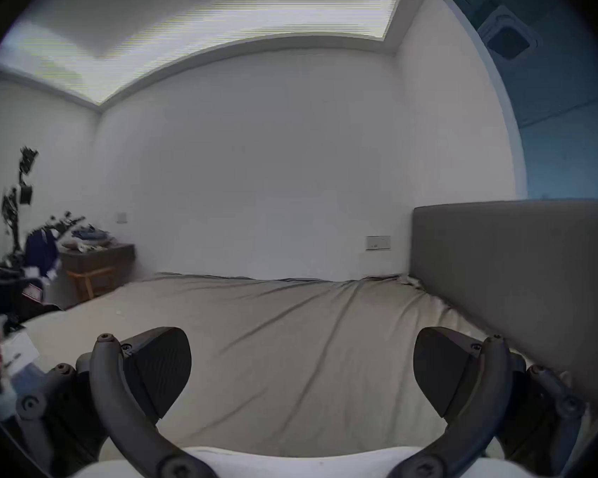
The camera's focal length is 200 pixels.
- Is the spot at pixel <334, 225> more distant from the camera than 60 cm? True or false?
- true
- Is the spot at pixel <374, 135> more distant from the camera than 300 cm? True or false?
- false
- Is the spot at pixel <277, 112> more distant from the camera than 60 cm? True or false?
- true
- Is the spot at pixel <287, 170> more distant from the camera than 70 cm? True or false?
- true
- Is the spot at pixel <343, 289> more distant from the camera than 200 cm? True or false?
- false
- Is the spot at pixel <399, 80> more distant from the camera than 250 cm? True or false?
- false
